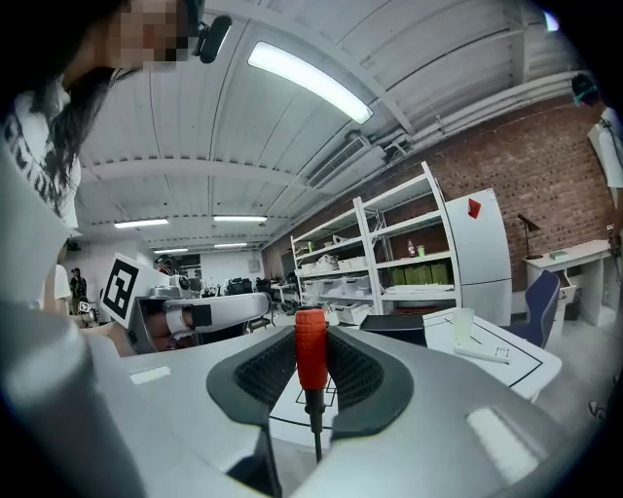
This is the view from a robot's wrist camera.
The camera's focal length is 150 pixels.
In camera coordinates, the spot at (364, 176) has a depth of 97.1 in.
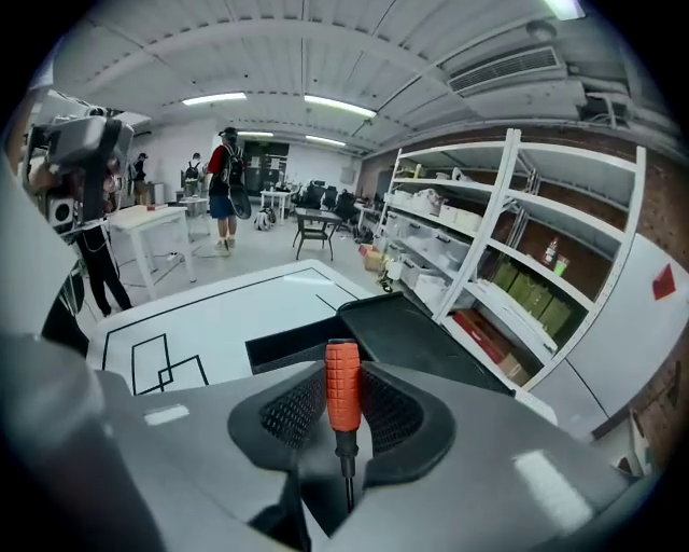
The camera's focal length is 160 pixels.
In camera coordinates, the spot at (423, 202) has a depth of 70.7 in.
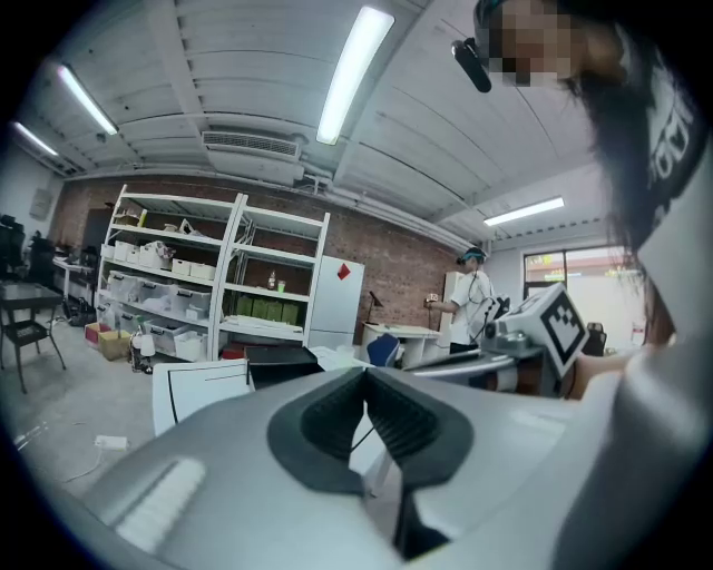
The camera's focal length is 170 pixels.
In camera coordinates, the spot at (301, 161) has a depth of 75.8 in.
